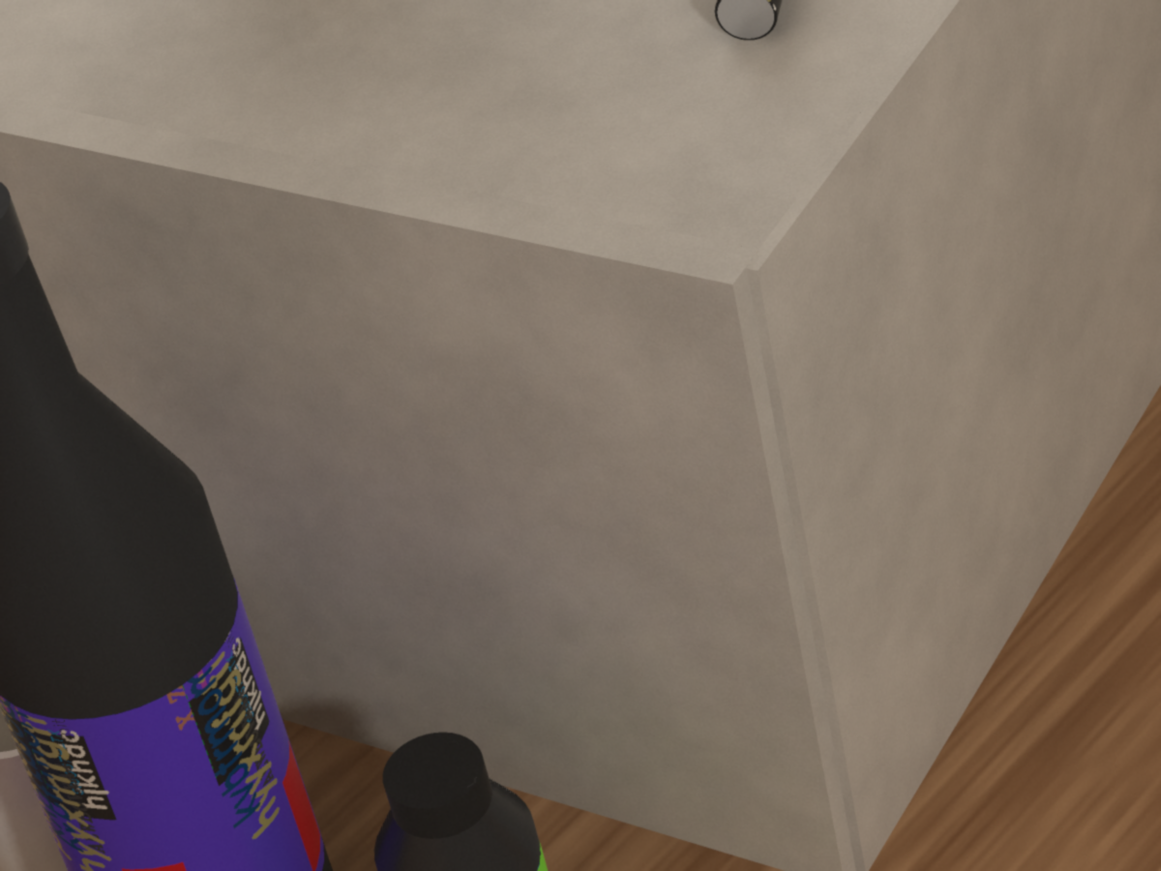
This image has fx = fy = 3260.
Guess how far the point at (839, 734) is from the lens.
roughly 38.5 in
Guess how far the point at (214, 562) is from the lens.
roughly 36.2 in
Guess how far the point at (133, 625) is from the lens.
roughly 35.3 in
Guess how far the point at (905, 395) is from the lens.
roughly 38.1 in
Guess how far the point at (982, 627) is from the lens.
roughly 41.8 in
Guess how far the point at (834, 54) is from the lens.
roughly 36.7 in
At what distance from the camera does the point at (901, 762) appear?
roughly 40.4 in
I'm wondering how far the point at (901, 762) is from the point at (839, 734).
roughly 2.1 in
